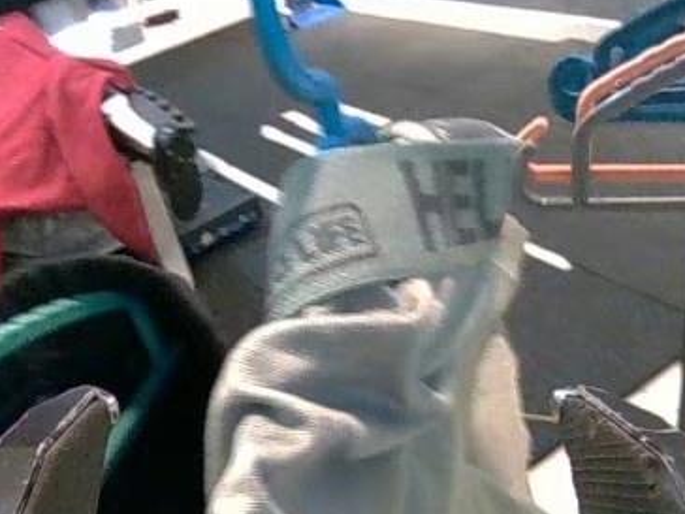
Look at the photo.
What is the distance between the camera and the spot at pixel column 283, row 55 (millimetres)?
=> ~150 millimeters.
Is the camera more than 100 millimeters away from the spot at pixel column 317, row 196? Answer yes or no.
=> Yes.
Find the depth of the spot at pixel column 475, row 292. In millimetres, please.
=> ~206 millimeters.
Is the spot at pixel column 328, row 398 set back farther from the camera than the spot at pixel column 477, row 209? Answer yes or no.
=> No.
Depth to the spot at pixel column 59, row 343, please. In millimetres, please.
=> ~227 millimeters.
From the camera's point of view, is the spot at pixel column 461, row 174 more than 100 millimeters away? Answer yes or no.
=> Yes.
how far apart the spot at pixel column 461, row 174 and the spot at pixel column 59, row 343
In millimetres, please.
=> ~128 millimeters.
